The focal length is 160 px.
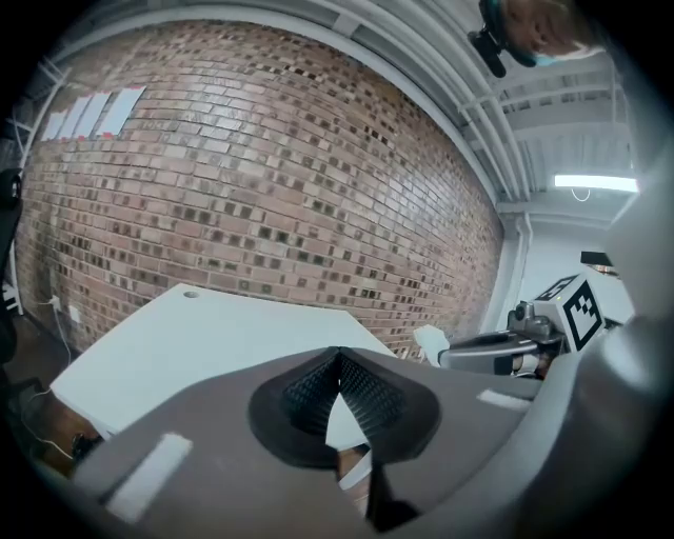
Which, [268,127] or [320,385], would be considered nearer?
[320,385]

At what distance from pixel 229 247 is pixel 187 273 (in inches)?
8.28

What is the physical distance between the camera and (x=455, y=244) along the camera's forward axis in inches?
48.10

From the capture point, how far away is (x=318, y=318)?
0.644 meters

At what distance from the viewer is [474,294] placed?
5.419 feet

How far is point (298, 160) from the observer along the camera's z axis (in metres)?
0.612

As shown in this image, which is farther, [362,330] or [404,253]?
[404,253]

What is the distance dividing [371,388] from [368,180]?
2.906 feet

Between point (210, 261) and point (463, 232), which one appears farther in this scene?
point (463, 232)

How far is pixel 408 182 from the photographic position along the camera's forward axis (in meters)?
0.880

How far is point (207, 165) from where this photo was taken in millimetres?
467

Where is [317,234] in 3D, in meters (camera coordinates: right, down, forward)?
(-0.082, -0.156, 0.711)

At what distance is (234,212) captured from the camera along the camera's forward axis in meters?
0.553

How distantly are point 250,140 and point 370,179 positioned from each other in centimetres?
60.3

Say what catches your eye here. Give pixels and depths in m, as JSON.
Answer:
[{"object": "table", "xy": [200, 336], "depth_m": 0.299}]

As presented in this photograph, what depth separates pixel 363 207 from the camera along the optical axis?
0.783m

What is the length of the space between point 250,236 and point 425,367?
685 mm

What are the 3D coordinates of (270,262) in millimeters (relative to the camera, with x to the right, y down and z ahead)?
(-280, -25, 651)
